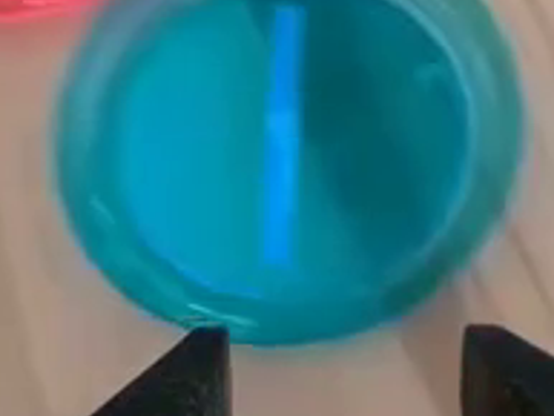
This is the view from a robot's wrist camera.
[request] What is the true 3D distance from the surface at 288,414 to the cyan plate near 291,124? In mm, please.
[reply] Straight line: 100 mm.
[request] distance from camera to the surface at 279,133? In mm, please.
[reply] The depth is 327 mm.
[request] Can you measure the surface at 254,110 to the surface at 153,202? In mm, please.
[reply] About 49 mm apart.
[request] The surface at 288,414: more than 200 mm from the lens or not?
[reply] yep
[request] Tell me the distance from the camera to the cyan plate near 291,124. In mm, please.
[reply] The camera is 328 mm from the cyan plate near 291,124.
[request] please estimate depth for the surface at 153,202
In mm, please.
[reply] 323 mm from the camera.
